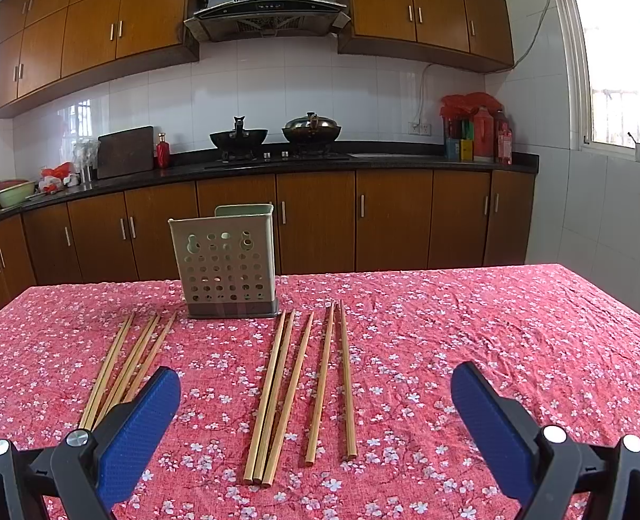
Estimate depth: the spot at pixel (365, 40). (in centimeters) 154.9
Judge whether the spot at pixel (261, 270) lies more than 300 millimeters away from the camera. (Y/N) Y
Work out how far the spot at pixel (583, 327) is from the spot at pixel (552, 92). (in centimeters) 177.6
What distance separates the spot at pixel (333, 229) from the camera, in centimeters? 161.8
